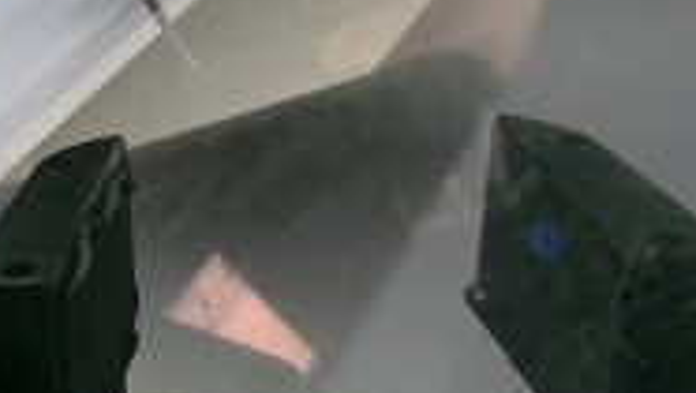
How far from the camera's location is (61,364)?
79 millimetres

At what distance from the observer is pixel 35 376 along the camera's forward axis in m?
0.078

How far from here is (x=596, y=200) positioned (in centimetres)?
8.7

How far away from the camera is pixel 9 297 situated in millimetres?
77

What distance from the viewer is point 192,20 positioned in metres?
0.368

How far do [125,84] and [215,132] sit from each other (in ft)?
0.232

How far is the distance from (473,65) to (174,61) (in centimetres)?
13.1

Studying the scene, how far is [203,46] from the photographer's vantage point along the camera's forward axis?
34.6 cm

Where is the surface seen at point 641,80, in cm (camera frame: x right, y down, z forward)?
(8.7, -3.4, 25.5)

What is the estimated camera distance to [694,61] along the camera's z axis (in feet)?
0.838

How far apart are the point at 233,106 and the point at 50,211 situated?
0.694 feet

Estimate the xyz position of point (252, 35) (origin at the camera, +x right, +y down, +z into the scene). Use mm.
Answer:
(-41, -67, 340)

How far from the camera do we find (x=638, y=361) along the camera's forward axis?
0.079m

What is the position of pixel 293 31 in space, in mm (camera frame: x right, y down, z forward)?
(-23, -67, 335)

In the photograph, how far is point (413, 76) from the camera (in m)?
0.285

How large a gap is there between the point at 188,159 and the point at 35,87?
119 mm

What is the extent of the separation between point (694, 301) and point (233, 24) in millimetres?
299
